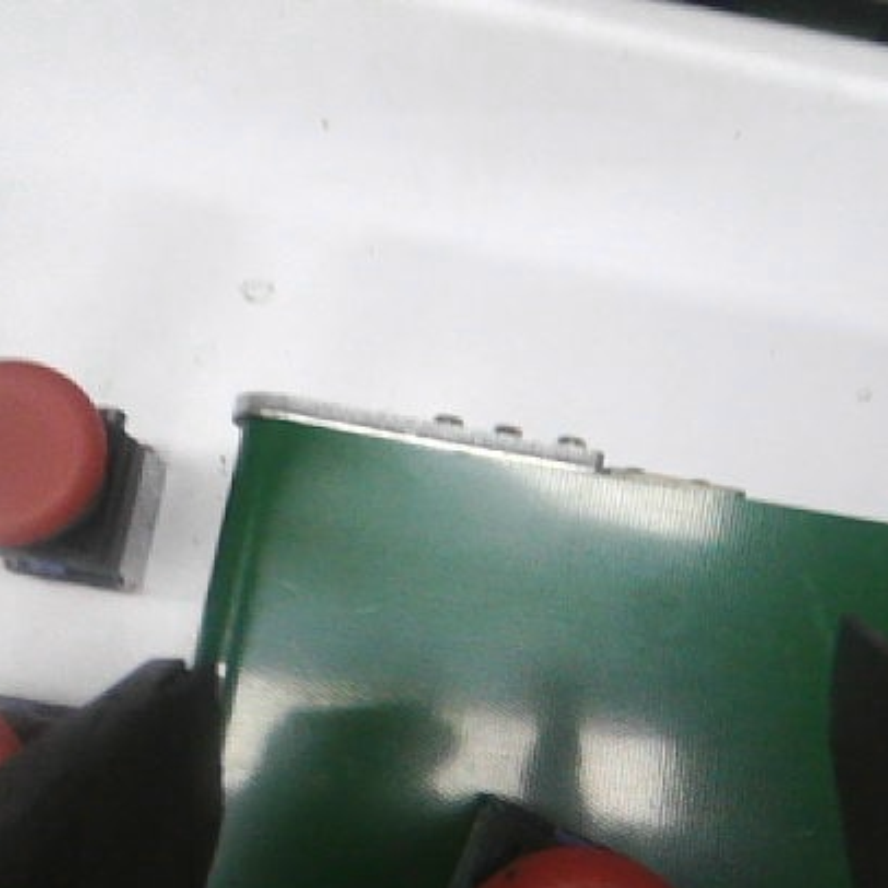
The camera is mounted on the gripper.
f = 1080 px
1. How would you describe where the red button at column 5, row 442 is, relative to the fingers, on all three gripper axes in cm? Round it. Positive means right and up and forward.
[-10, 0, 11]
